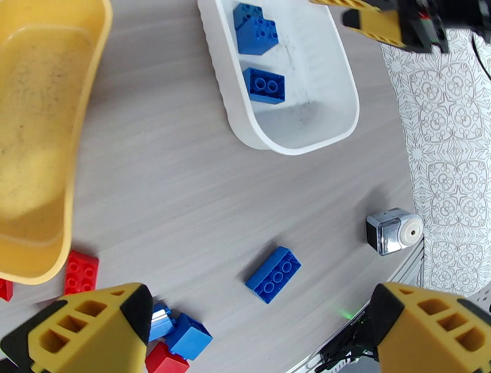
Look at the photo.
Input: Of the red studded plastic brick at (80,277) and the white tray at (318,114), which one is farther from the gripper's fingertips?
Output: The white tray
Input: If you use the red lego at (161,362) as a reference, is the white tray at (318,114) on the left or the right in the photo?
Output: Right
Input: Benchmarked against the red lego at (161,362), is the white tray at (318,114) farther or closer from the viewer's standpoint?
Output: Farther
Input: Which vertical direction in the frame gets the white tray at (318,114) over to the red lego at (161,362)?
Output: Down
